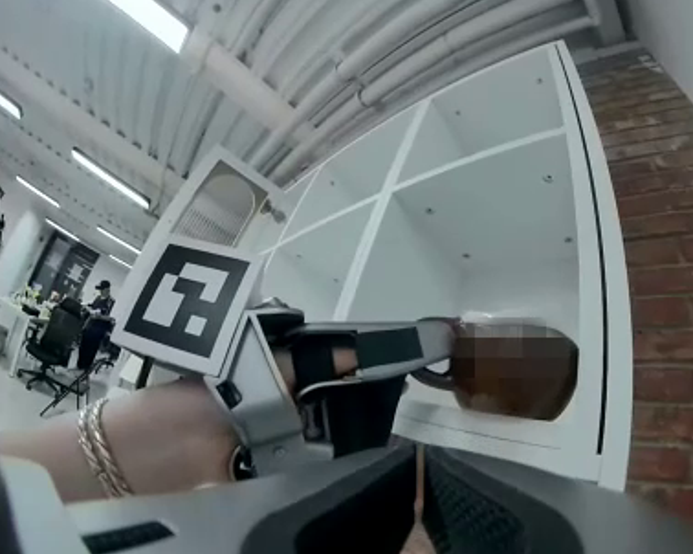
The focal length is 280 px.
For this image, determine the depth of the cup at pixel (x=517, y=371). Answer in m. Answer: approximately 0.149 m
Could you tell me how far apart the point at (x=495, y=505) and the cup at pixel (x=517, y=371) really are? Answer in m. Answer: approximately 0.123 m
Tell me how far into the scene the point at (x=602, y=325) sits, measured from the camera. Answer in m. Answer: approximately 0.126 m
Give me the range from the camera to the point at (x=176, y=243). Answer in m. Answer: approximately 0.150 m
Give me the depth of the point at (x=358, y=437). Answer in m. Answer: approximately 0.173 m
